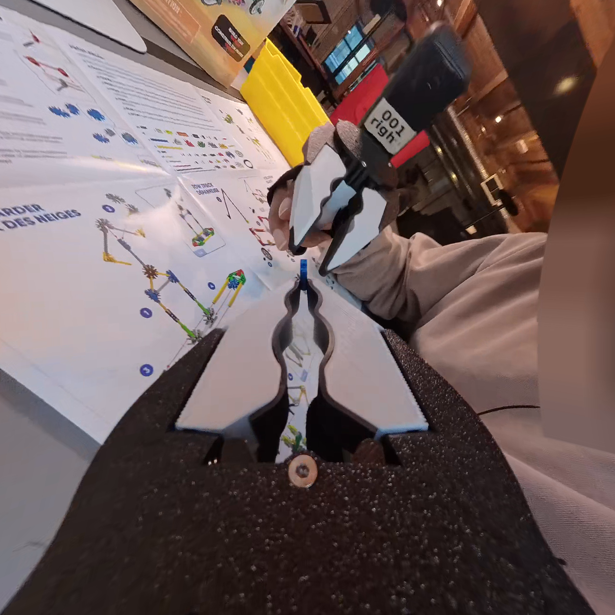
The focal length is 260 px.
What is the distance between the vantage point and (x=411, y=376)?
0.255 feet

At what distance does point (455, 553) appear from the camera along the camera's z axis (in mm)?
42

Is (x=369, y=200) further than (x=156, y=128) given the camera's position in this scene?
No

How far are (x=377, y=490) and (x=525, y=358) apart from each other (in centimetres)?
28.5

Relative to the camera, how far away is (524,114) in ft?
13.785

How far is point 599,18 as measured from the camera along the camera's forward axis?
7.754ft

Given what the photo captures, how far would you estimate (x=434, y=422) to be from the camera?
6.5 cm

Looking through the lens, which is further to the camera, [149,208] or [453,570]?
[149,208]

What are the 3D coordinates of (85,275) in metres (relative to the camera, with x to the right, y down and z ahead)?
(-0.122, -0.018, 0.142)

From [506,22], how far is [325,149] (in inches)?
189.71

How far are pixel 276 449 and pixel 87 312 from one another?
143mm

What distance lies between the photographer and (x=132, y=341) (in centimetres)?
14.4

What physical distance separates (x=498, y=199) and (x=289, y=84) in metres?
5.703

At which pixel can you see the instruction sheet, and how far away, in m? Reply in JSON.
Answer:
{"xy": [100, 266], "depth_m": 0.151}

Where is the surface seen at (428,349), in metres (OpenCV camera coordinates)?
(0.160, 0.055, 0.342)

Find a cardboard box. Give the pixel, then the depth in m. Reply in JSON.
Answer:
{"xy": [206, 33], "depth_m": 0.399}

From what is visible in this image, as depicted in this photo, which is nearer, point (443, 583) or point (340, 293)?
point (443, 583)

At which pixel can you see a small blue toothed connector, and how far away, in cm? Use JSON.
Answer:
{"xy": [303, 269], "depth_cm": 13.8}

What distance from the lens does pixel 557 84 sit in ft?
9.326

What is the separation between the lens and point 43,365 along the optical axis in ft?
0.366
